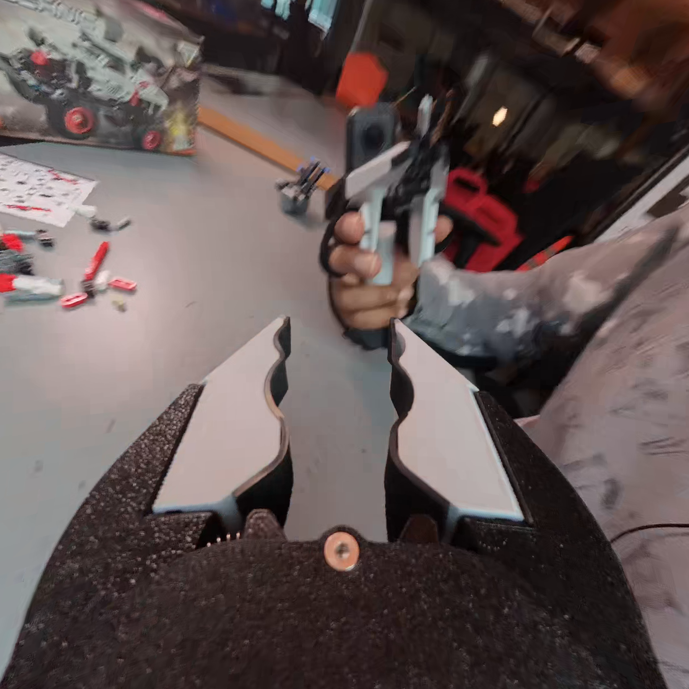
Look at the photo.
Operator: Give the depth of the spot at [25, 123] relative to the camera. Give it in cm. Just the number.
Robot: 33.4
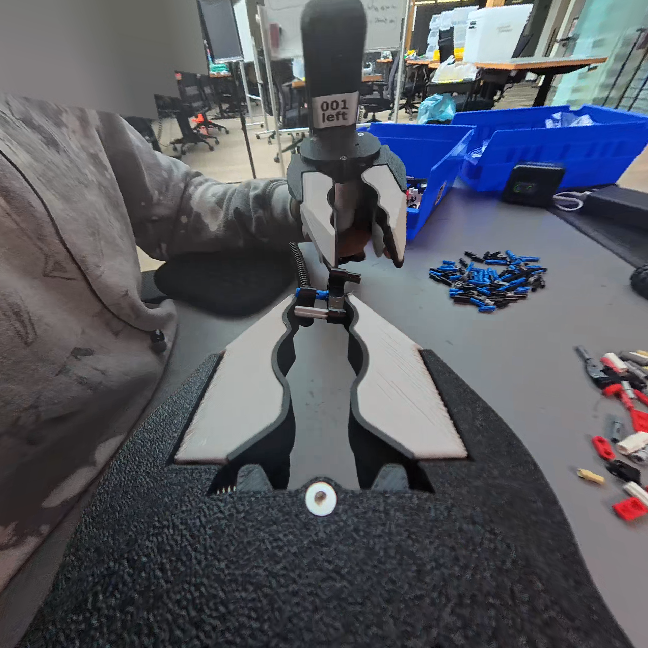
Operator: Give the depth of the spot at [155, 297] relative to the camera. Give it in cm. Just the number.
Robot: 34.0
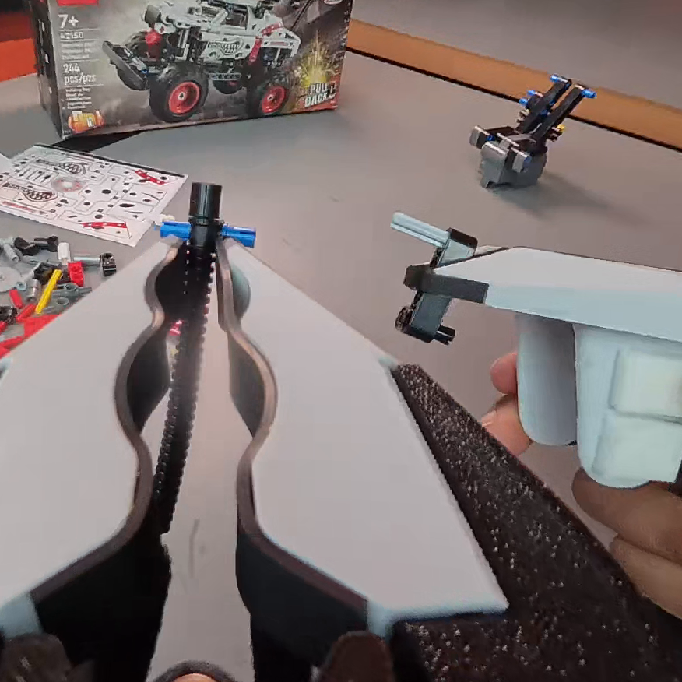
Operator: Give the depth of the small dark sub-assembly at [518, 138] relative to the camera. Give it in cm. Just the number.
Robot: 51.1
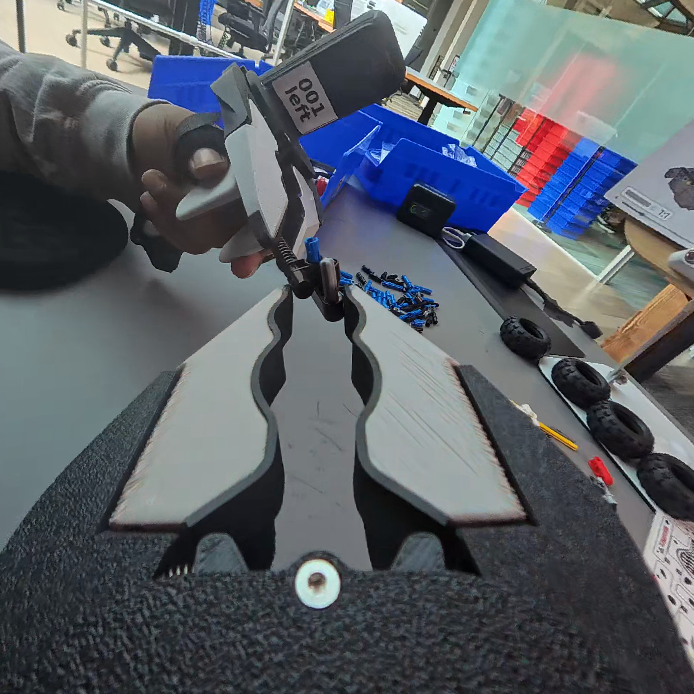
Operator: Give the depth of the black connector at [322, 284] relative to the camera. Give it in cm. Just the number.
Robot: 13.8
